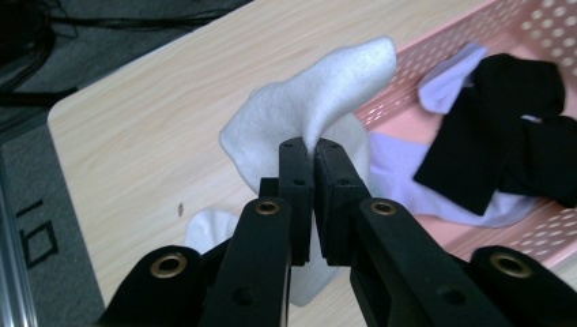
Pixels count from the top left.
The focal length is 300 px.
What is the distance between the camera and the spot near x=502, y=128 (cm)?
The distance between the lens and the spot near x=502, y=128 is 29.6 cm.

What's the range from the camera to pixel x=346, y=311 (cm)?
The distance from the camera to pixel x=346, y=311 comes out to 28.6 cm.

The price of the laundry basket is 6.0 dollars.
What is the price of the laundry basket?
The laundry basket costs 6.0 dollars.

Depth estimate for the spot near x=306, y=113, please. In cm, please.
Along the camera's viewing axis, the spot near x=306, y=113 is 12.5 cm out.

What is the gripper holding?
a white piece of fabric

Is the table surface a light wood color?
Yes, the table has a light wood surface.

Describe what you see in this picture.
A black gripper holds a white piece of fabric above a light wooden table, next to a pink basket with black and lilac cloth items inside.

